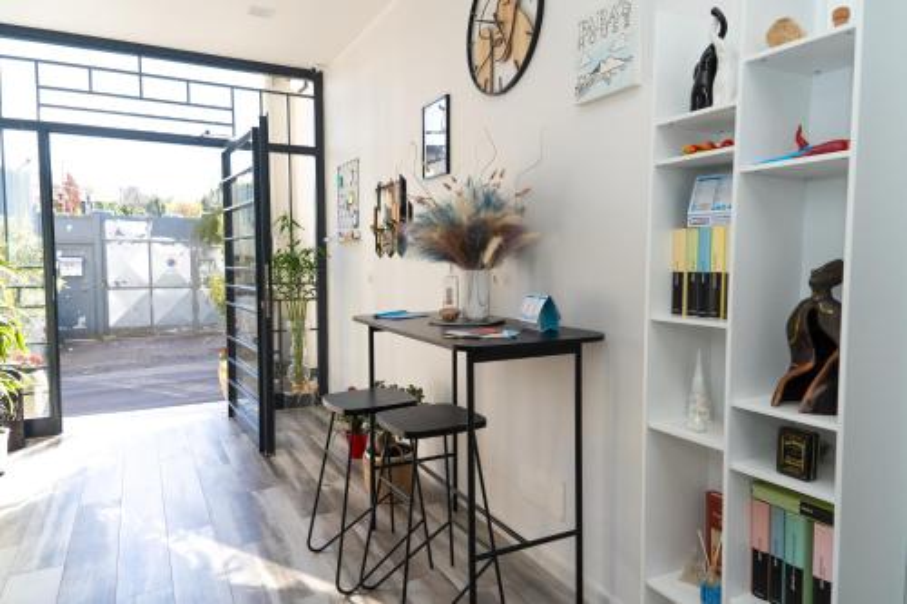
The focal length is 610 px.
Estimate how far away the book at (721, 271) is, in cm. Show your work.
Edge pixels: (720, 225), (720, 318)
Physical size ≈ 23.6 cm
Apparent size = 318 - 225 = 93 px
Depth = focal length · physical size / apparent size = 610 · 23.6 / 93 = 154.8 cm
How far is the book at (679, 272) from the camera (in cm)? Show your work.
Edge pixels: (678, 228), (676, 315)
Physical size ≈ 23.8 cm
Apparent size = √((678 - 676)² + (315 - 228)²) = 87 px
Depth = focal length · physical size / apparent size = 610 · 23.8 / 87 = 166.9 cm
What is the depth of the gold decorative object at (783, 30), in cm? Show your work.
Edge pixels: (765, 42), (803, 29)
Physical size ≈ 9.2 cm
Apparent size = √((803 - 765)² + (42 - 29)²) = 40 px
Depth = focal length · physical size / apparent size = 610 · 9.2 / 40 = 140.3 cm
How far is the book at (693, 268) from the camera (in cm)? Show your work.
Edge pixels: (690, 227), (689, 315)
Physical size ≈ 23.4 cm
Apparent size = √((690 - 689)² + (315 - 227)²) = 88 px
Depth = focal length · physical size / apparent size = 610 · 23.4 / 88 = 162.2 cm
